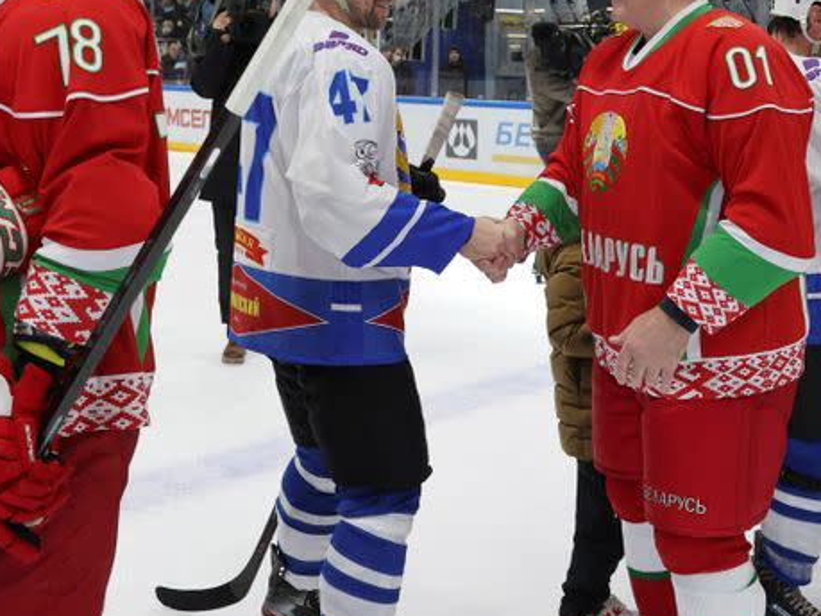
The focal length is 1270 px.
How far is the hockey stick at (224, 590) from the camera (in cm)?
309.2
